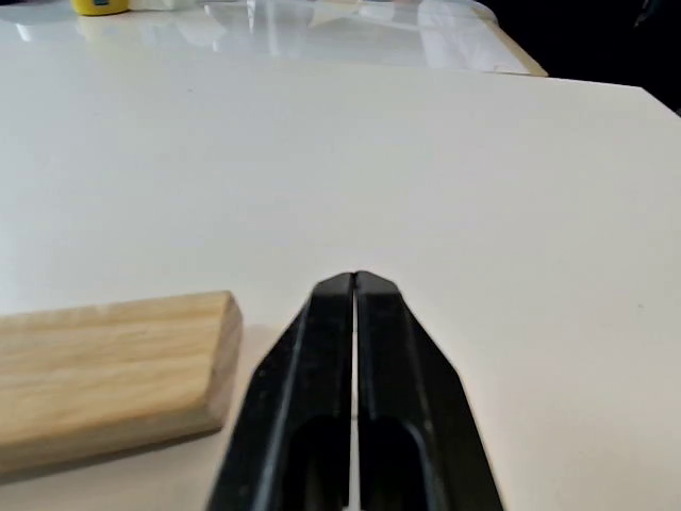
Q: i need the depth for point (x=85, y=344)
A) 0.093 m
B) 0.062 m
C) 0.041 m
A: A) 0.093 m
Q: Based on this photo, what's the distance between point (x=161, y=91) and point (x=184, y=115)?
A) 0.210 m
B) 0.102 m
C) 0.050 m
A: C) 0.050 m
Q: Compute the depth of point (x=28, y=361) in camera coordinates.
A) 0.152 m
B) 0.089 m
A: B) 0.089 m
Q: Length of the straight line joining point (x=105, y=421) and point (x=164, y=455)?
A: 0.018 m.
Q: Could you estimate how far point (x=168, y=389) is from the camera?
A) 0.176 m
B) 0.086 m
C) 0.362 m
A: B) 0.086 m
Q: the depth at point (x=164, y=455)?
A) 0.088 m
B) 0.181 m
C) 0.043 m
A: A) 0.088 m
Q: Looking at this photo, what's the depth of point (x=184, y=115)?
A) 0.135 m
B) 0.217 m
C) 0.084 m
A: B) 0.217 m
